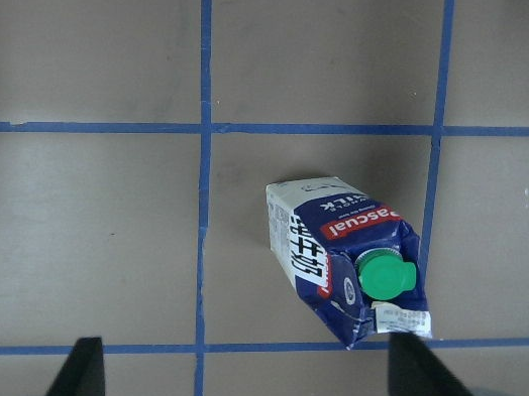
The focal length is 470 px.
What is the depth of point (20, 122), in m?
0.45
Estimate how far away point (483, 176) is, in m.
0.49
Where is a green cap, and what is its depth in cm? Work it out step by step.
Position in the image: (386, 275)
Edge pixels: (358, 276), (415, 271)
Size in the image = √((415 - 358)² + (276 - 271)²) = 57 px
Actual size ≈ 3.6 cm
Depth = focal length · actual size / size in the image = 470 · 3.6 / 57 = 29.7 cm
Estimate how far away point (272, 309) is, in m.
0.50
